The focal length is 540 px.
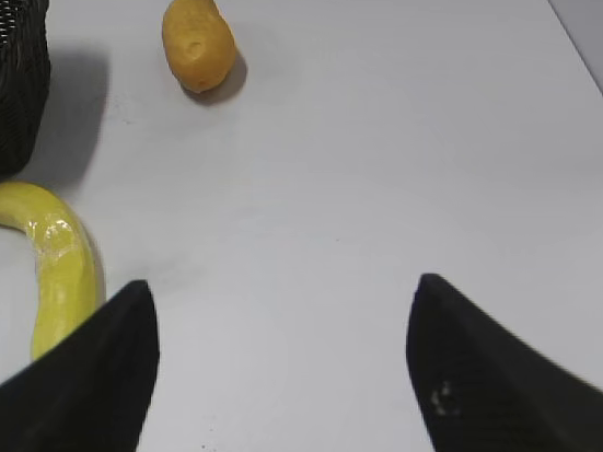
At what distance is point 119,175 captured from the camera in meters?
0.423

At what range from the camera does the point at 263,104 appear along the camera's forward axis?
0.458 meters

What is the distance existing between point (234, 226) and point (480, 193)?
0.177 m

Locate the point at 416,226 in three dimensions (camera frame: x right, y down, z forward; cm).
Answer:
(8.0, 0.0, 37.5)

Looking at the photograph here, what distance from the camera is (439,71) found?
1.516 feet

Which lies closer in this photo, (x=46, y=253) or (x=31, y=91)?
(x=46, y=253)

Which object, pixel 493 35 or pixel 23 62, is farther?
pixel 493 35

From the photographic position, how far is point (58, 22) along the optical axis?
542mm

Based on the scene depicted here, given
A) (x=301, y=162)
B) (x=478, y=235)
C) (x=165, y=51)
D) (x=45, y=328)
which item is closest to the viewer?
(x=45, y=328)

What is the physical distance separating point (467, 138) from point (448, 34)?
5.10 inches

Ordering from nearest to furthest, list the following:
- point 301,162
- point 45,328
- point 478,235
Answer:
point 45,328
point 478,235
point 301,162

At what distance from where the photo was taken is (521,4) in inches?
19.90

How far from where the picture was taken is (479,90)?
445 millimetres

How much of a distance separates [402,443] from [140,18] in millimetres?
460

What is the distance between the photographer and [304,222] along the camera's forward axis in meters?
0.385

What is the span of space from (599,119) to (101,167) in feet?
1.277

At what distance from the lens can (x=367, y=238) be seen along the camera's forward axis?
373 mm

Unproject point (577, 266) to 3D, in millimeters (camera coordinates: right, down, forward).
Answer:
(173, 25, 345)

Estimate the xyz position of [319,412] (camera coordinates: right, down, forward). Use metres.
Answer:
(0.010, 0.106, 0.311)

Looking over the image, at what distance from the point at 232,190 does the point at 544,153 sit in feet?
0.763

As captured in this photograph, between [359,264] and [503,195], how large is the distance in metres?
0.115

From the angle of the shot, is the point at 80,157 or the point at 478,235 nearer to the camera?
the point at 478,235

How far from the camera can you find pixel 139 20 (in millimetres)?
536
